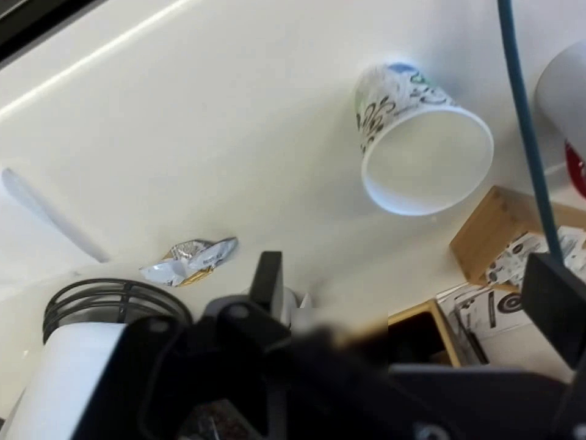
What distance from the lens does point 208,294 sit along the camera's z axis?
0.54 meters

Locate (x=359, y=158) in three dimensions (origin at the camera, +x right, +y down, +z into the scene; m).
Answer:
(0.064, -0.058, 0.424)

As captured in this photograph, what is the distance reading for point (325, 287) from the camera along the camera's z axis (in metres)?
0.55

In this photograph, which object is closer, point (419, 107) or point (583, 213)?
point (419, 107)

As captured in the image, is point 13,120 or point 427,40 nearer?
point 427,40

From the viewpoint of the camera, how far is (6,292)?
1.648ft

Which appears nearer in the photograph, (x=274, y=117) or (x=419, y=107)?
(x=419, y=107)

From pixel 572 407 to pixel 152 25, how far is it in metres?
0.35

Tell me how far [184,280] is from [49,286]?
0.16 m

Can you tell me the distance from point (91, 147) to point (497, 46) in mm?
351

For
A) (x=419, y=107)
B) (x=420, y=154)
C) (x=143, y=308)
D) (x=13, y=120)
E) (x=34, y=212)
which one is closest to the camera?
(x=419, y=107)

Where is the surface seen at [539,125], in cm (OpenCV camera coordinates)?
(23.2, -8.9, 41.0)

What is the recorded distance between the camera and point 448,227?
0.49m

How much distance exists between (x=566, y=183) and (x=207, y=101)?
0.38m

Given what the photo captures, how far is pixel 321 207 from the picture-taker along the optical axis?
1.511ft

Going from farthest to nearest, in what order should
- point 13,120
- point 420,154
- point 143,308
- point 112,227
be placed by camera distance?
point 143,308
point 112,227
point 13,120
point 420,154

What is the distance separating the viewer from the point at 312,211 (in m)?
0.46

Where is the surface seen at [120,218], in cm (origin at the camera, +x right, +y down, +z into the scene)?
(-16.9, -0.1, 45.0)

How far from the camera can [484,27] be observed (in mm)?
347

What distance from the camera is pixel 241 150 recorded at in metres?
0.41

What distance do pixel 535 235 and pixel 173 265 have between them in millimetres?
364

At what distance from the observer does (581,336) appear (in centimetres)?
12.2

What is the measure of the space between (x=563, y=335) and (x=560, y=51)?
324mm
